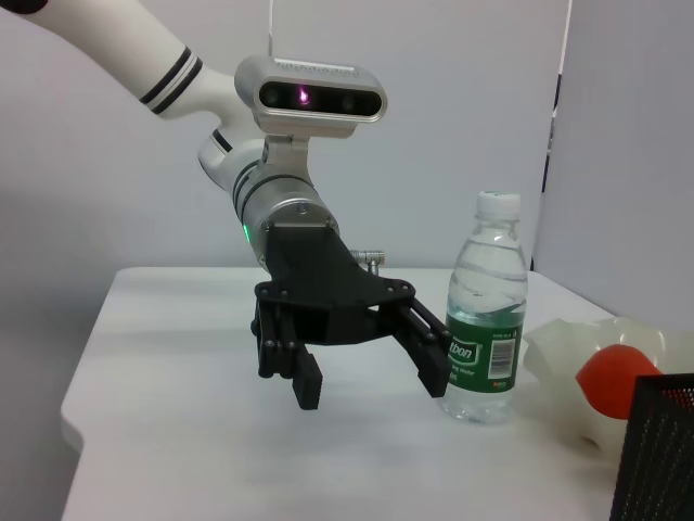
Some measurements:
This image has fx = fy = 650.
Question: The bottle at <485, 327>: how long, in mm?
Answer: Best guess, 179 millimetres.

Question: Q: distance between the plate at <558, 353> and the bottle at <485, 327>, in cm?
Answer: roughly 11.5 centimetres

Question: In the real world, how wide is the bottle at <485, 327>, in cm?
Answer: Probably around 6.0 centimetres.

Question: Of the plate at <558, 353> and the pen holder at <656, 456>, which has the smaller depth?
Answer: I'd say the pen holder.

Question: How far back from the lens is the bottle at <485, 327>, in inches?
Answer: Roughly 19.5 inches from the viewpoint.

